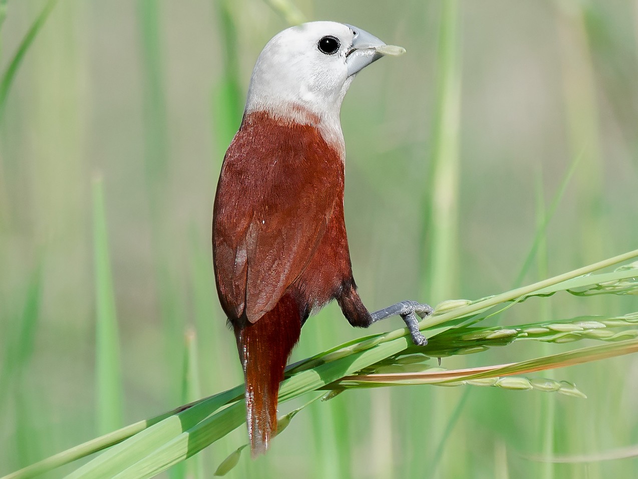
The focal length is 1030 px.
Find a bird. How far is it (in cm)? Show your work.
Position in the image: (291, 209)
Opposite edges: (263, 452), (311, 24)
Size in pixels = √((311 - 263)² + (452 - 24)²) = 431 px
Physical size ≈ 10.2 cm
Depth = focal length × physical size / size in pixels = 1030 × 10.2 / 431 = 24.4 cm
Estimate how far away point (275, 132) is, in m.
0.26
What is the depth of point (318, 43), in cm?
27.8
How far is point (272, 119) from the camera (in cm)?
27.1
